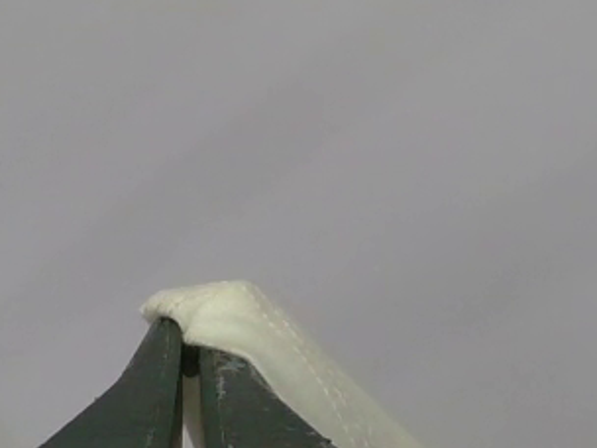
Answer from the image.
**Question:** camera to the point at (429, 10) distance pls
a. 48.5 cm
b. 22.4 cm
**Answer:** a. 48.5 cm

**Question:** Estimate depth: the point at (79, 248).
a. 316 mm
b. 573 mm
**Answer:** b. 573 mm

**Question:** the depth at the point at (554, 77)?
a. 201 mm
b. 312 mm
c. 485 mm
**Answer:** c. 485 mm

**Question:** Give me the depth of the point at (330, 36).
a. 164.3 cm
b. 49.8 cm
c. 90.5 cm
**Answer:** b. 49.8 cm

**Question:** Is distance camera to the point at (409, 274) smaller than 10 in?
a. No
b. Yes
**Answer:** a. No

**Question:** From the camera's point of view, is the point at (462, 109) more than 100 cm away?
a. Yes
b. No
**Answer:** b. No

